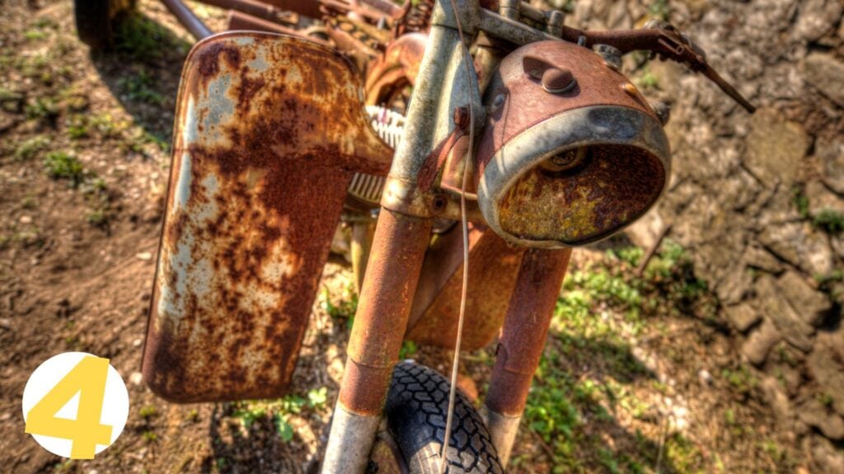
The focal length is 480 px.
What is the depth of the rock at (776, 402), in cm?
297.1
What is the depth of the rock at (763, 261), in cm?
309.4
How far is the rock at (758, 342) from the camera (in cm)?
308.4
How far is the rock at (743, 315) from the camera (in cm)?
318.2
